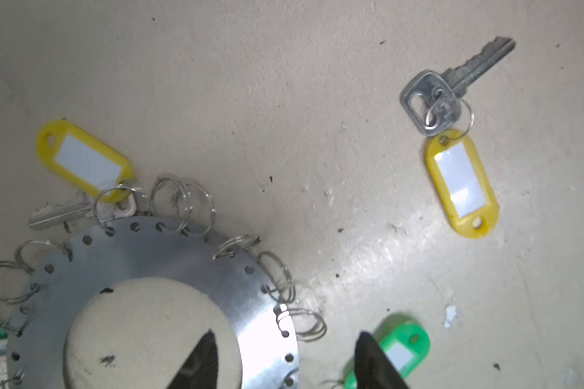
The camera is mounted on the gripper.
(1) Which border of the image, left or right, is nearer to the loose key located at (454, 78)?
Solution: right
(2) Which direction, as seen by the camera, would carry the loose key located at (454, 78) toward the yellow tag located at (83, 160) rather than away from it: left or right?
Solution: left
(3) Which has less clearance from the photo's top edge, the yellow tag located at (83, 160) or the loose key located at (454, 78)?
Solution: the loose key
